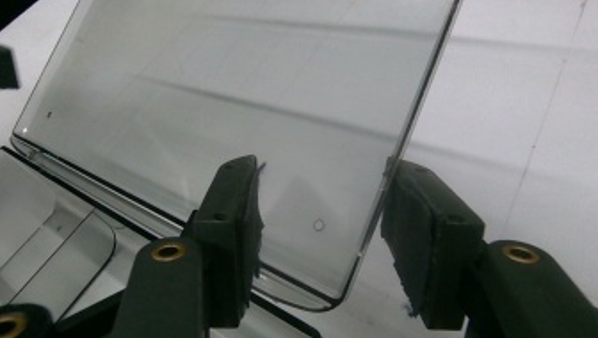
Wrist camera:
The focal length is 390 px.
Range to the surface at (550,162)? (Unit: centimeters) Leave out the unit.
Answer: 14.4
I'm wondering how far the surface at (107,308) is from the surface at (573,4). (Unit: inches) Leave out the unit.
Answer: 9.1
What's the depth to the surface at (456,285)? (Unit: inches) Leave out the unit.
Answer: 2.8
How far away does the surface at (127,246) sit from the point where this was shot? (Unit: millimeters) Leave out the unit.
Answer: 172
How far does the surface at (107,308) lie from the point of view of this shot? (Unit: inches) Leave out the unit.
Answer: 2.5
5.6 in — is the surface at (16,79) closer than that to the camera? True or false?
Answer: False
